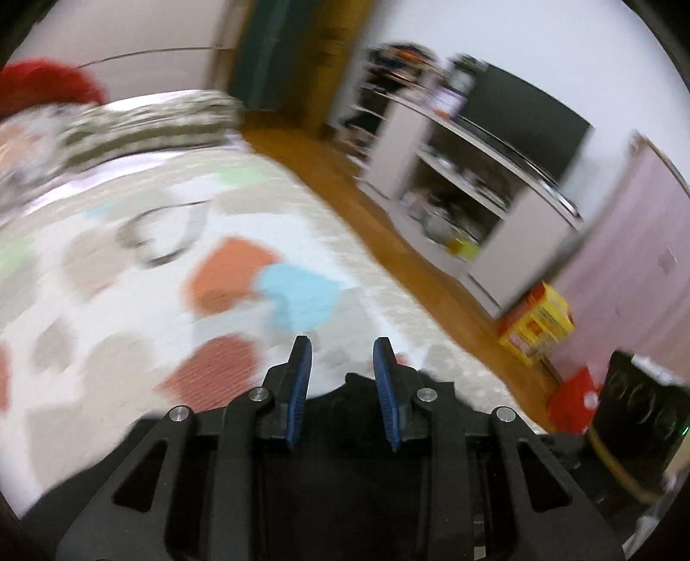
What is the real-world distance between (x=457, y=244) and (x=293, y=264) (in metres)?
1.249

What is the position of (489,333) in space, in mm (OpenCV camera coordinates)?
(771, 269, 1217)

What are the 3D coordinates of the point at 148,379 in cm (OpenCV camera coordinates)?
(-16.7, 8.4, 17.3)

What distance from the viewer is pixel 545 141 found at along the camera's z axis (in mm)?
991

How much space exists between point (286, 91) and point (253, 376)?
3.260m

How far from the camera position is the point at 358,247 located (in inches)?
15.80

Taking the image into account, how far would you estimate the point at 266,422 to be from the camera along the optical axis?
0.221 feet

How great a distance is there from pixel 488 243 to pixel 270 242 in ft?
3.985

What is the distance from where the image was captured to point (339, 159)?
6.796ft

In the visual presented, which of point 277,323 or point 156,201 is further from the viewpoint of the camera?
point 156,201

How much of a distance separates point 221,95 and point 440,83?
1527mm

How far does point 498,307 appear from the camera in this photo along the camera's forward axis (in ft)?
4.068

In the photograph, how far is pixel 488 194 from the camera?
3.712ft

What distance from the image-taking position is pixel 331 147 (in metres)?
2.225

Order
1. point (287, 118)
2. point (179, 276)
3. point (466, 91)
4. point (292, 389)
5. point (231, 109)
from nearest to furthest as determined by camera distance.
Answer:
point (292, 389) < point (179, 276) < point (231, 109) < point (466, 91) < point (287, 118)

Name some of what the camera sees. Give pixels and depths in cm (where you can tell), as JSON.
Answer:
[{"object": "spotted bolster", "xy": [147, 125], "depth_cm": 35.3}, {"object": "yellow box", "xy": [535, 324], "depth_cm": 102.8}, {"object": "wooden floor", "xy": [410, 268], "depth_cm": 135.1}, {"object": "red bag", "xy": [574, 401]}, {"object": "red pillow", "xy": [48, 86]}]

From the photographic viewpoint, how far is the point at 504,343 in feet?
3.865

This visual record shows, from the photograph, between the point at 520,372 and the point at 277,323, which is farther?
the point at 520,372
